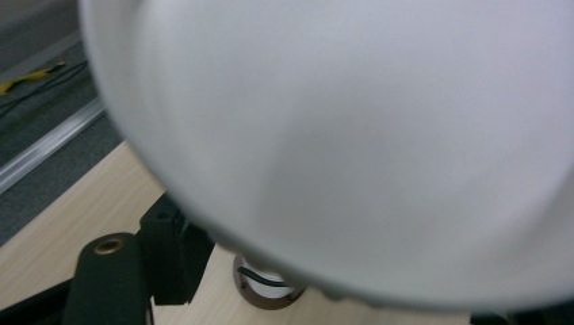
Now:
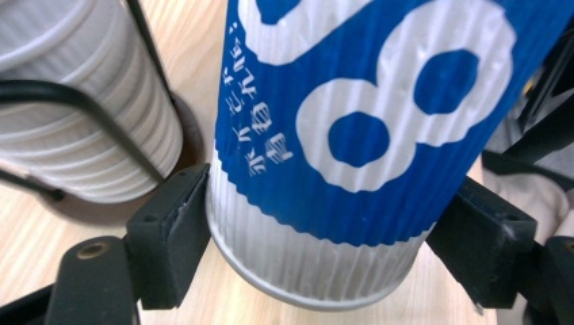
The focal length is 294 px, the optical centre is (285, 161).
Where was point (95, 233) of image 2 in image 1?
[249, 309]
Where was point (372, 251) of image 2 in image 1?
out of view
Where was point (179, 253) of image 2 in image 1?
on the gripper
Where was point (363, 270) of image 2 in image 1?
out of view
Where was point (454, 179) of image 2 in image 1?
out of view
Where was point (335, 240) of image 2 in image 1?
out of view
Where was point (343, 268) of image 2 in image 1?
out of view
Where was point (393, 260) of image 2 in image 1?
out of view
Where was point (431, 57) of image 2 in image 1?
out of view
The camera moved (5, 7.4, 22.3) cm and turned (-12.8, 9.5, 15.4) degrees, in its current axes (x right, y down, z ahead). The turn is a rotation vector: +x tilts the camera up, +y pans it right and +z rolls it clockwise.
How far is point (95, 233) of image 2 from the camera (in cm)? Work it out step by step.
Match in image 1: (249, 309)
Lens distortion: small
With the camera's turn undone = (249, 309) rotated by (12.8, -9.5, -15.4) degrees = (234, 247)
Parallax in x = 234 - 95 = 139 px
Pixels from centre = 234 - 285 = -51 px
Depth = (focal length * move right - pixels from centre * move ahead) / parallax = (294 * 5 - (-51) * 22.3) / 139 = (1470 - (-1137.3)) / 139 = 2607.3 / 139 = 18.8 cm
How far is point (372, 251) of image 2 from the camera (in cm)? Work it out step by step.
Match in image 1: out of view, so can't triangulate
Depth ~ 6.3 cm
